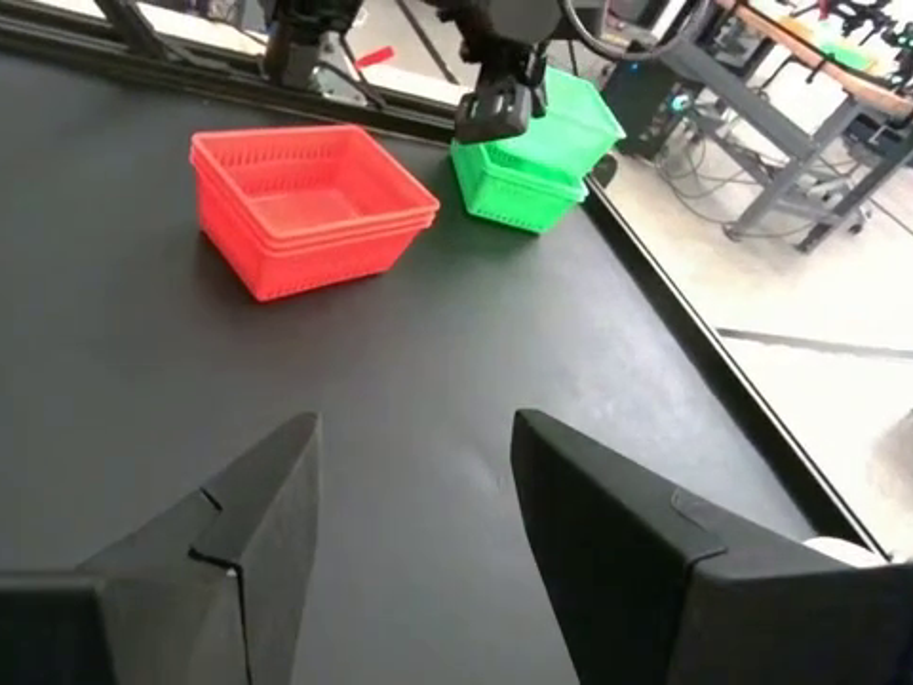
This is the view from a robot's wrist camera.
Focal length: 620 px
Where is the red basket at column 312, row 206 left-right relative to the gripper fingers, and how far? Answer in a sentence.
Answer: The left/right displacement of the red basket at column 312, row 206 relative to the tool tip is 6.4 centimetres to the left.
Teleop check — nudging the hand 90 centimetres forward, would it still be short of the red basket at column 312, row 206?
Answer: no
